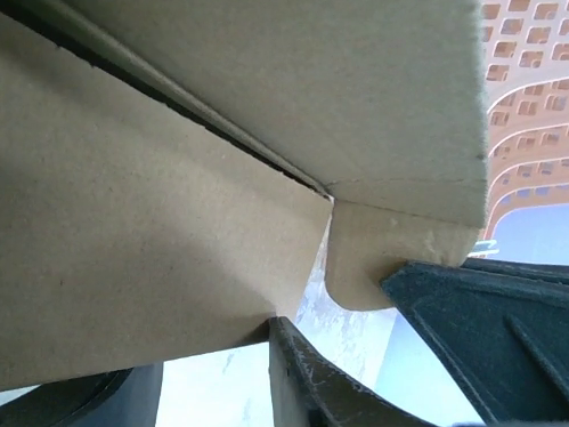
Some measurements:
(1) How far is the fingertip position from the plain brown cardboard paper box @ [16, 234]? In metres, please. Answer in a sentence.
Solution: The gap from the gripper tips to the plain brown cardboard paper box @ [16, 234] is around 0.085m.
